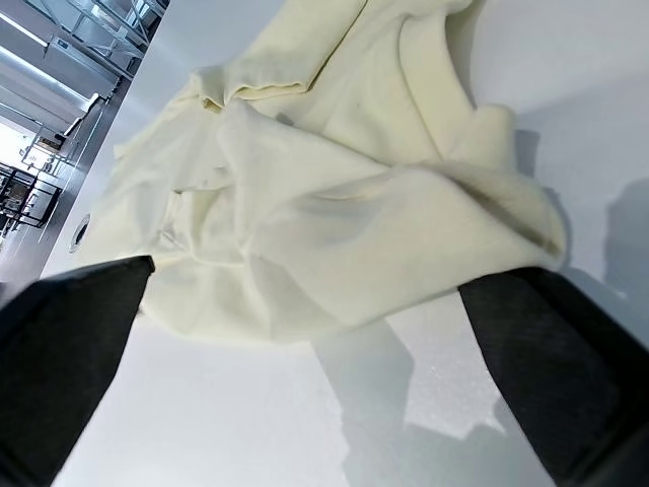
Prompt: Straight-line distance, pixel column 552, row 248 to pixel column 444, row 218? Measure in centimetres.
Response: 2.4 centimetres

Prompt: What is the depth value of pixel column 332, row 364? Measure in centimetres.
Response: 11.8 centimetres

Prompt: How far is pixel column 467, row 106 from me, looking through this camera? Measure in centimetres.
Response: 10.1 centimetres

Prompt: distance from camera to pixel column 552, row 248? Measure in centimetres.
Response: 6.8 centimetres

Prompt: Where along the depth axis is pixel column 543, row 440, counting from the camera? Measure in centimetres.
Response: 6.8 centimetres

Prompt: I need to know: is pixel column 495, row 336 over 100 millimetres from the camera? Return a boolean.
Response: false

